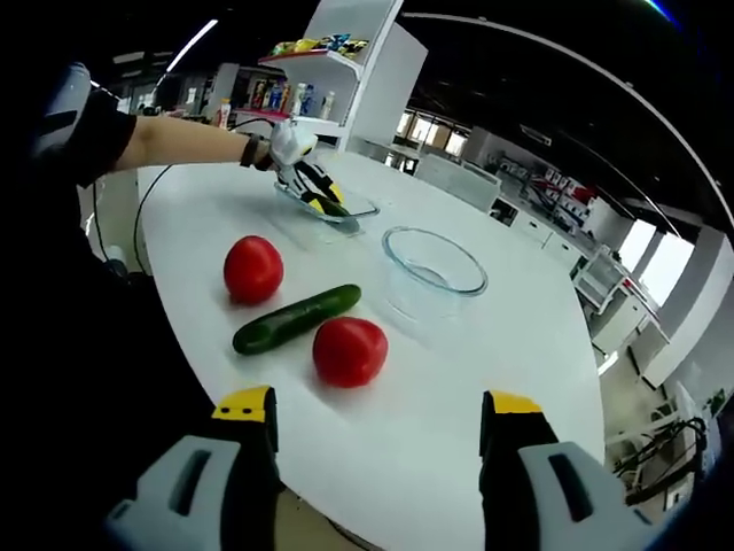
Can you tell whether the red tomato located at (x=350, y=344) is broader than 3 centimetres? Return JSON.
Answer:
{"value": true}
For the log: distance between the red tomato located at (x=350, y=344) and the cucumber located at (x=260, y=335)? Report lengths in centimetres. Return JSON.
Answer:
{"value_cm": 8.3}
